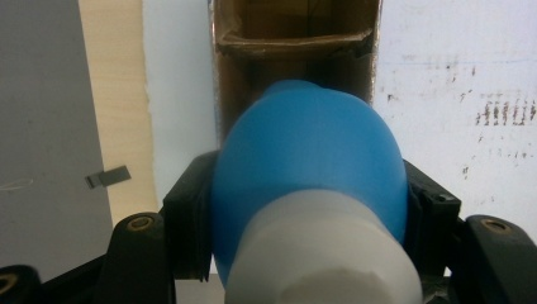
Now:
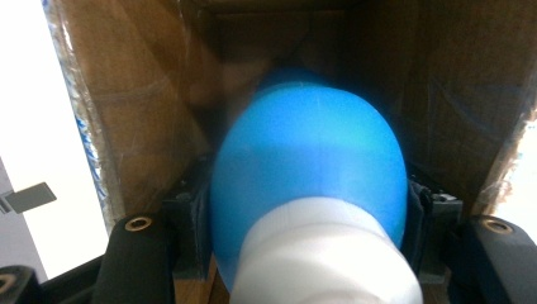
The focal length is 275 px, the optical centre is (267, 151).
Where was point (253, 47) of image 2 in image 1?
[271, 81]
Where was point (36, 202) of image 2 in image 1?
[117, 179]
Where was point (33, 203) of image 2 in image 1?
[115, 180]
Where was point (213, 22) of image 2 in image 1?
[248, 67]
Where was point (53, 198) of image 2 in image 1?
[129, 177]
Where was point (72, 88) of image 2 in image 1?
[216, 96]
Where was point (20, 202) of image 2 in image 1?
[107, 179]
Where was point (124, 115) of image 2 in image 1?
[225, 108]
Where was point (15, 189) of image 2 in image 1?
[105, 169]
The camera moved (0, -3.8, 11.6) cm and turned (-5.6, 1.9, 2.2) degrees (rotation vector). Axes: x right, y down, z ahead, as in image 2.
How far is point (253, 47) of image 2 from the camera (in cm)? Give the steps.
In image 1: (271, 81)
Lens distortion: small
Without the rotation = (271, 81) rotated by (5.6, -1.9, -2.2) degrees = (259, 52)
Disparity in x = 259 − 253 = 6 px, too small to triangulate
Depth by eye ≈ 20.4 cm
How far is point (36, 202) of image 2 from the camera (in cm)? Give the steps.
In image 1: (117, 179)
Lens distortion: small
Without the rotation = (117, 179) rotated by (5.6, -1.9, -2.2) degrees = (107, 158)
Disparity in x = 107 − 36 = 71 px
Pixels from centre = 107 − 267 = -160 px
Depth = (focal length × move right − pixels from centre × move ahead) ÷ disparity = (275 × 0 − (-160) × 11.6) ÷ 71 = (0 − (-1856)) ÷ 71 = 1856 ÷ 71 = 26.1 cm
